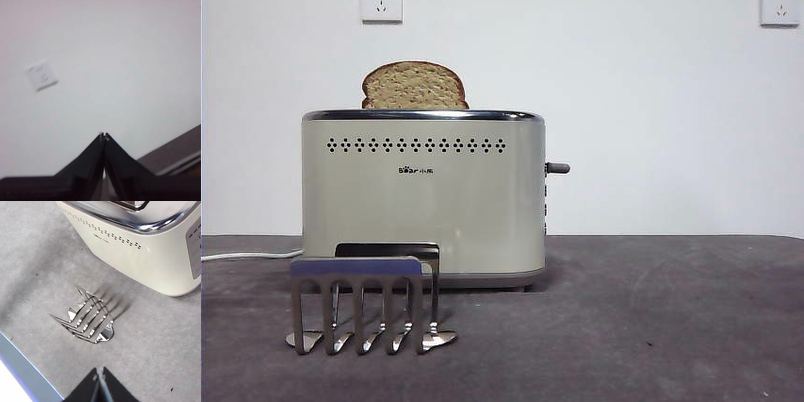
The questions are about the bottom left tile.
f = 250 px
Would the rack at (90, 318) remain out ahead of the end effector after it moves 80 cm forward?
nope
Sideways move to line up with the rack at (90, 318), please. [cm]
left: 2 cm
